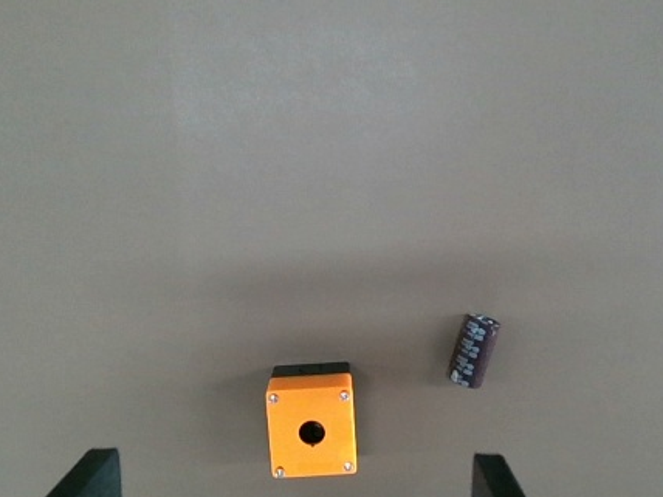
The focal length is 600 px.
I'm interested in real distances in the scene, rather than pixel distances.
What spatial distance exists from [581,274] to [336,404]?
250 millimetres

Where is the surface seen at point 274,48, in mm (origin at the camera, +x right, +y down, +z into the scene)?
(-48, -170, 510)

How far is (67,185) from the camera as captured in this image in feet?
1.735

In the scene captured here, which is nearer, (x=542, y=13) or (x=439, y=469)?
(x=542, y=13)

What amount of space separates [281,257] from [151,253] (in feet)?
0.382

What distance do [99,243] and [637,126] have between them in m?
0.487

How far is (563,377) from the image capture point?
55.5 cm

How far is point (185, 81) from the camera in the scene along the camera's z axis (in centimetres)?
51.5

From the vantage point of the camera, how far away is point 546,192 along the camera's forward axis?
1.735 feet

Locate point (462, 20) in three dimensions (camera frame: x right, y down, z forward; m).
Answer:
(0.111, -0.194, 0.506)

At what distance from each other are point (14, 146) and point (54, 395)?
0.230 metres

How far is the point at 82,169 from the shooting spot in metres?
0.527

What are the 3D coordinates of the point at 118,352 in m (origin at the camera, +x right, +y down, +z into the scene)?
(-0.196, 0.096, 0.553)

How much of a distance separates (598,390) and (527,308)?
0.353 ft

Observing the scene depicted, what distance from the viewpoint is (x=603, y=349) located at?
0.551m

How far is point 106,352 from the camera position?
1.813ft

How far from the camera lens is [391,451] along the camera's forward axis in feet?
1.862

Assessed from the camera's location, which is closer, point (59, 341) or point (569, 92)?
point (569, 92)

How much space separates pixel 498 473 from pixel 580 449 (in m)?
0.499

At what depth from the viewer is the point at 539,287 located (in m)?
0.542
